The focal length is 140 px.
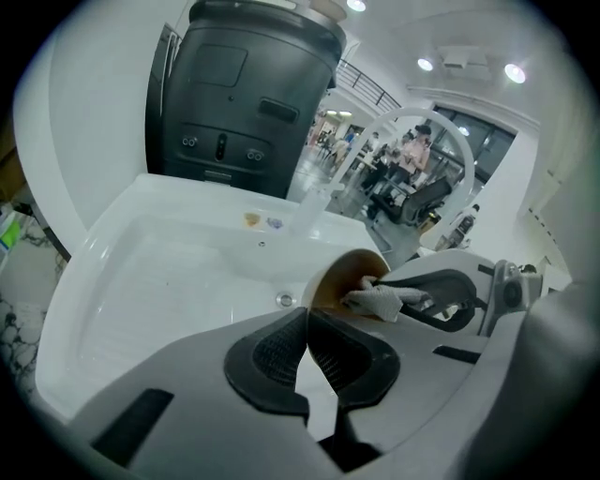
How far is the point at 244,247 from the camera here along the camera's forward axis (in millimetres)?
320

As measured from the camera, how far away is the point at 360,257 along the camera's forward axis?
5.09 inches

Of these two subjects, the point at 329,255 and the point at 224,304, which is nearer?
the point at 224,304

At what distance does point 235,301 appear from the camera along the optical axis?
0.314 meters

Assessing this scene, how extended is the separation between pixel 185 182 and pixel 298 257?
0.349 meters

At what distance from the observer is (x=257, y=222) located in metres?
0.323

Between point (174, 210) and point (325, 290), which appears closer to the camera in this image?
point (325, 290)

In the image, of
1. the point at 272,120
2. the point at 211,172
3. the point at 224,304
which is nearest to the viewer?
the point at 224,304

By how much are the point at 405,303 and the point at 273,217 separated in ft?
1.049

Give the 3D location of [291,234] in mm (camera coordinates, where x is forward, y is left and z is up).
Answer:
(347, 31, 9)

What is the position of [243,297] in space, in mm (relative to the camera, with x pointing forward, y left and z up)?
(333, 155, -152)

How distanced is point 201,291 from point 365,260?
309 millimetres

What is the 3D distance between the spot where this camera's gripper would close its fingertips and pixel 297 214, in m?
0.253

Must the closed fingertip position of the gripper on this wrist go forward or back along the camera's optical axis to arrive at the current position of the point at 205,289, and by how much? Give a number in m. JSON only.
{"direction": "forward", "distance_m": 0.148}

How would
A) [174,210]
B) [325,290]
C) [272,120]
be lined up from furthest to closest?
[272,120], [174,210], [325,290]

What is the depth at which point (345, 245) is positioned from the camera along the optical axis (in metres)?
0.409

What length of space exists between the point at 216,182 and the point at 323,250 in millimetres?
455

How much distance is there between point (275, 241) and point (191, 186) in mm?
247

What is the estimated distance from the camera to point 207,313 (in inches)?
9.55

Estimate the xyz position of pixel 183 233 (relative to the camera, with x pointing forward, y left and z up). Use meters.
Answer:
(0.248, 0.254, 0.010)

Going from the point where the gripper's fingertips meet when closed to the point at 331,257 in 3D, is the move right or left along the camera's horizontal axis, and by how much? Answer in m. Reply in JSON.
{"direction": "right", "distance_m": 0.074}

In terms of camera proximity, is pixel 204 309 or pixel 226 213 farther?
pixel 226 213

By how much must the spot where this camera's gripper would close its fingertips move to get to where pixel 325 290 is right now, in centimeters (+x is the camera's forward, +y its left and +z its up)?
(1.7, -1.2, 0.5)

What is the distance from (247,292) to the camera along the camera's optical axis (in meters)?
0.346

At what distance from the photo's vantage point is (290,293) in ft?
1.322

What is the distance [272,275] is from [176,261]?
9.35 inches

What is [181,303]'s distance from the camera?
0.205 m
